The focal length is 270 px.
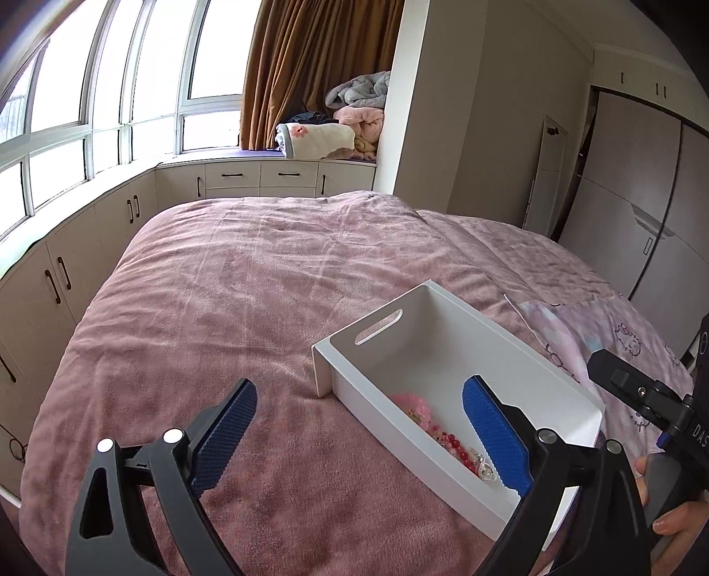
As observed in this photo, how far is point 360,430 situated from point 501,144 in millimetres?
1937

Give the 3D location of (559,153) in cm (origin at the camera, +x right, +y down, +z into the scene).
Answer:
(169.4, -127.7, 153.6)

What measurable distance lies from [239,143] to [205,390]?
2179 millimetres

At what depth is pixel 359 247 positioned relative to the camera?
58.8 cm

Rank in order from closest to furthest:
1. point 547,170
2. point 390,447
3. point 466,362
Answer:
point 390,447 → point 466,362 → point 547,170

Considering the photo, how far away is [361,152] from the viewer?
1582 mm

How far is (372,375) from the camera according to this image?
0.350m

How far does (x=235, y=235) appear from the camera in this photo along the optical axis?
0.557 m

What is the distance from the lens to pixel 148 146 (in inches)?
57.97

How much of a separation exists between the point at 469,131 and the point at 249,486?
184.8 centimetres

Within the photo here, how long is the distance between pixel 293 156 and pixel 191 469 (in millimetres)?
1673

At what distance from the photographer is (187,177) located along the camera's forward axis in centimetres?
128.9

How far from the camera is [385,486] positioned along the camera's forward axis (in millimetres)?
232

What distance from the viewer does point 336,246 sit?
590 mm

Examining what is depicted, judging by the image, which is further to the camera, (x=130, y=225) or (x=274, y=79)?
(x=274, y=79)

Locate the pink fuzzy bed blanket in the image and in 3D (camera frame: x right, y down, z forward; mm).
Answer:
(248, 275), at (-194, -55, 458)

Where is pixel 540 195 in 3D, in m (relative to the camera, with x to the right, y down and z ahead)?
(1.482, -0.896, 1.705)

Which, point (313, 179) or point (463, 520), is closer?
point (463, 520)
